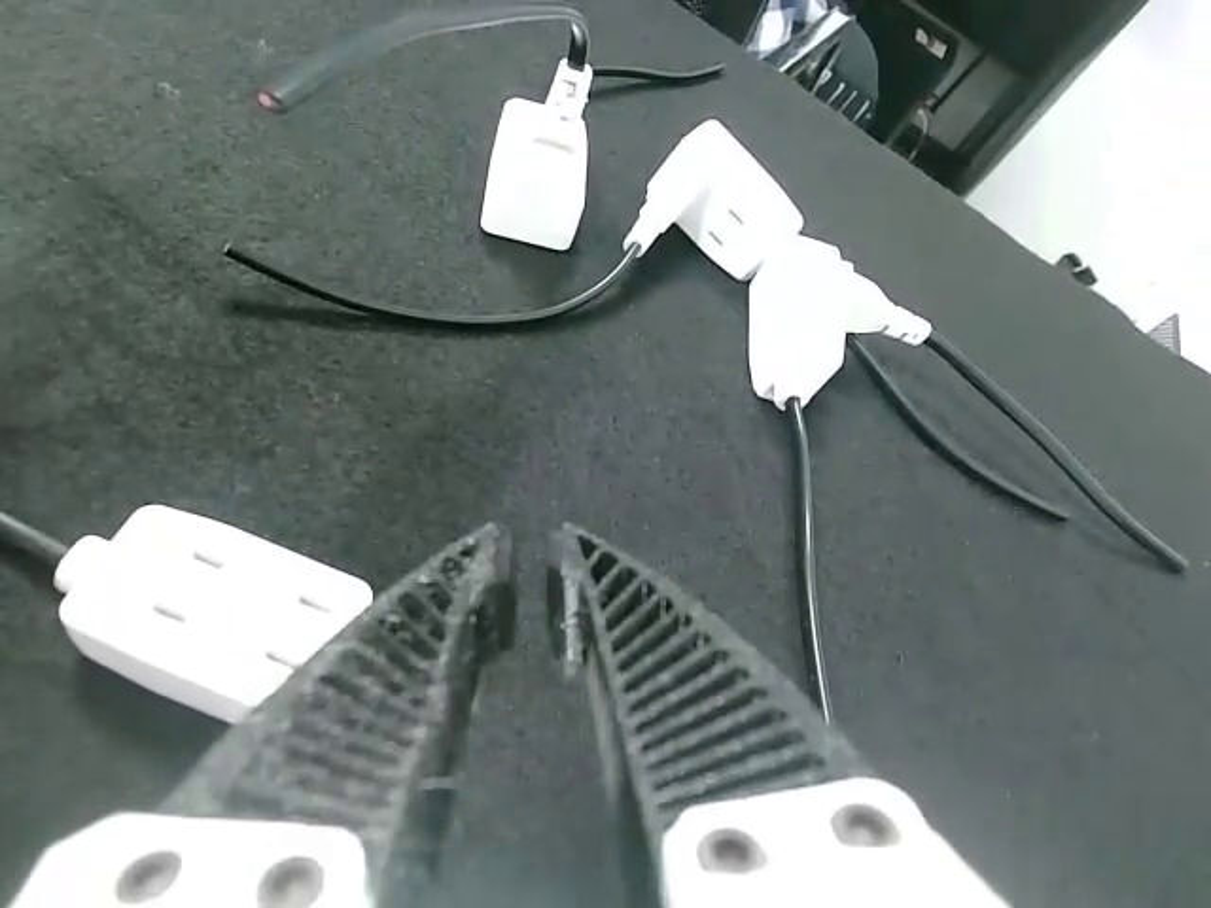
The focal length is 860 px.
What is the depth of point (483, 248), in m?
0.265
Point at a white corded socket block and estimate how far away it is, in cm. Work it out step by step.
Pixel: (199, 610)
Endpoints: (167, 697), (237, 528)
Size in the image = √((237 − 167)² + (697 − 528)²) = 183 px
Actual size ≈ 3.3 cm
Distance = focal length × actual size ÷ size in the image = 860 × 3.3 ÷ 183 = 15.5 cm
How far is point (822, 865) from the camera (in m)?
0.076
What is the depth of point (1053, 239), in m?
1.325
